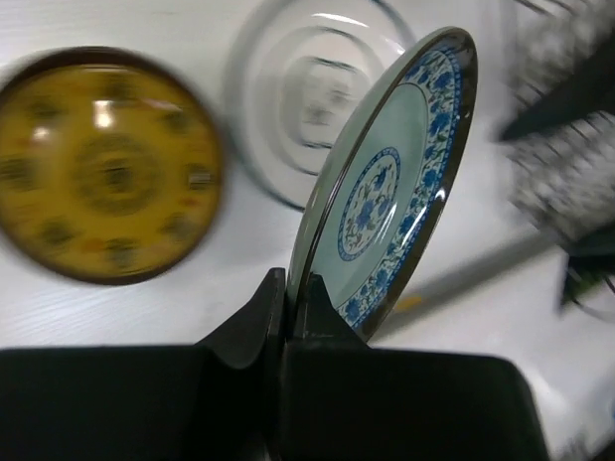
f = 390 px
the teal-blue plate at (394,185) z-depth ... 19.0 centimeters
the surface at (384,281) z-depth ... 21.4 centimeters
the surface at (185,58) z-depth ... 27.5 centimeters
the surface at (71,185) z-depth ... 25.2 centimeters
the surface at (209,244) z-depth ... 32.1 centimeters
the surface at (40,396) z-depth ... 3.1 centimeters
